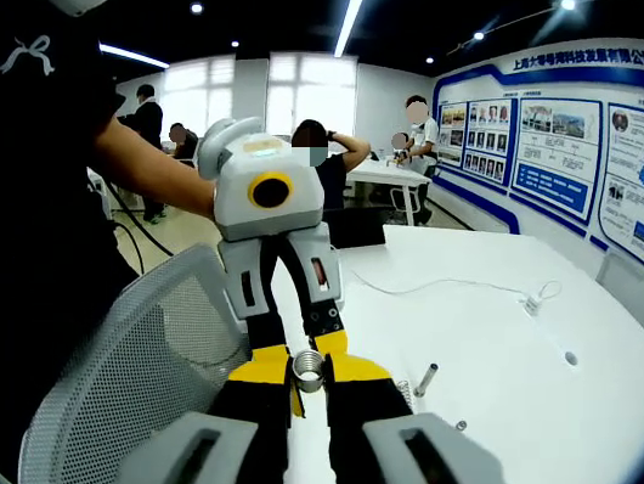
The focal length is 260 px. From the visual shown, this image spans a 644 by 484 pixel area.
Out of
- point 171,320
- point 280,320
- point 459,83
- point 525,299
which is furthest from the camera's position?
point 459,83

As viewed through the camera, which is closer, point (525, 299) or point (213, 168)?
point (213, 168)

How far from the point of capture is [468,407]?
0.251 meters

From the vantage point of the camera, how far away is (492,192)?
8.751 feet

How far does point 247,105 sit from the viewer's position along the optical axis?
413.2 cm

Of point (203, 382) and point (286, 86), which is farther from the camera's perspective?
point (286, 86)

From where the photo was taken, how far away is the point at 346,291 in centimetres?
50.7

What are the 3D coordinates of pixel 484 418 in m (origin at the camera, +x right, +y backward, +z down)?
(0.219, -0.228, 0.237)

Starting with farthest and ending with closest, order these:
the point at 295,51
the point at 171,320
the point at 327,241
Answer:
the point at 295,51 > the point at 171,320 > the point at 327,241

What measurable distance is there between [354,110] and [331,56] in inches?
45.49

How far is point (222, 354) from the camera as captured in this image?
0.322 m

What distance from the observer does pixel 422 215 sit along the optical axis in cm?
263.7

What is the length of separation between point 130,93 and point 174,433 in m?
6.422

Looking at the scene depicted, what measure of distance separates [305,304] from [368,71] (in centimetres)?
502.3

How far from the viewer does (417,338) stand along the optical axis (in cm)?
38.7

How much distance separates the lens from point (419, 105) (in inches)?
93.66

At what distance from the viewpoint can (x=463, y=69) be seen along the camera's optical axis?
112.70 inches

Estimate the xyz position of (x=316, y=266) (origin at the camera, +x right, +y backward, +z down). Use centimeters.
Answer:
(-0.4, -17.8, 1.7)

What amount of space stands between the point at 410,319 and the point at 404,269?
187mm

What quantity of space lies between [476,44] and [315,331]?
4.091 meters

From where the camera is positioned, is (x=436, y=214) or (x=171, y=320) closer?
(x=171, y=320)

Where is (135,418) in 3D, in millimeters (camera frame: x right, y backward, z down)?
(-184, -158, 182)

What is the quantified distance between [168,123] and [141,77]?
1.468 m
